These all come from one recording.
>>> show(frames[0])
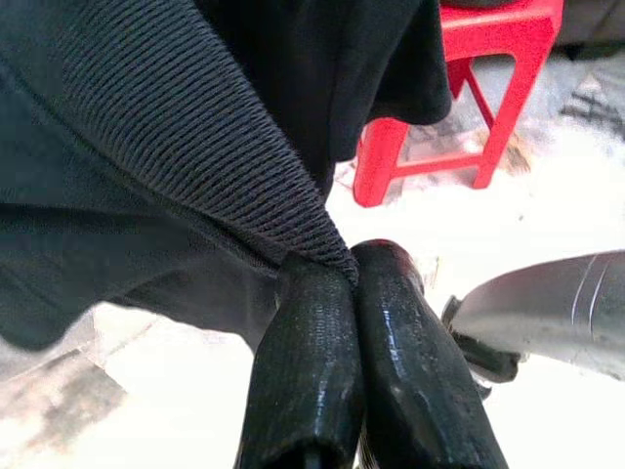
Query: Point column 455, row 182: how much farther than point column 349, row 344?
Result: 88.3 centimeters.
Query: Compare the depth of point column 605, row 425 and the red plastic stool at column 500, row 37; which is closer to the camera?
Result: The red plastic stool at column 500, row 37.
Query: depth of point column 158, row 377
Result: 74.4 centimeters.
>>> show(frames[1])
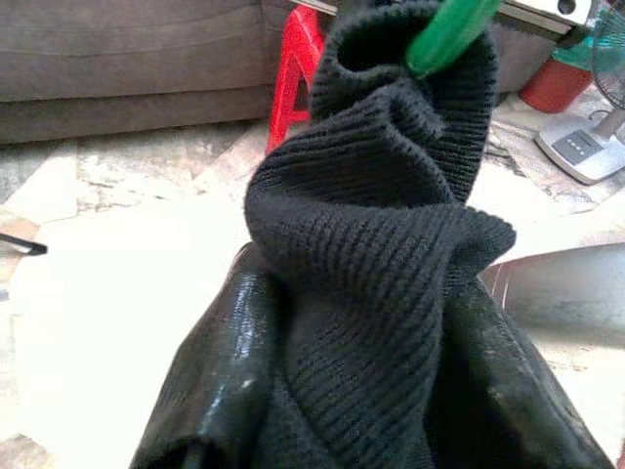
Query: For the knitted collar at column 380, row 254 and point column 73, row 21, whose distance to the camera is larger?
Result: Point column 73, row 21.
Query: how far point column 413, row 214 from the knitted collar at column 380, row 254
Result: 1.0 centimeters.
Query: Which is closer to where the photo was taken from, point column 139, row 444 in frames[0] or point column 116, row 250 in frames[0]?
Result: Point column 116, row 250 in frames[0].
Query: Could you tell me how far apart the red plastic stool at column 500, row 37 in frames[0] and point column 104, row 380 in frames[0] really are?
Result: 91.1 centimeters.
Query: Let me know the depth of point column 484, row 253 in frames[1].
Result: 6.8 centimeters.
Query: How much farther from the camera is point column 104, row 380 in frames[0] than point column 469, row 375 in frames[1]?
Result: 68.2 centimeters.
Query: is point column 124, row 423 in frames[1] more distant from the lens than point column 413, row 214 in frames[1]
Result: Yep.
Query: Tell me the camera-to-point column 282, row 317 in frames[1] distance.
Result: 6.6 centimeters.
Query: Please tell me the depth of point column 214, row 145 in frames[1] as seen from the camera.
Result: 109.4 centimeters.
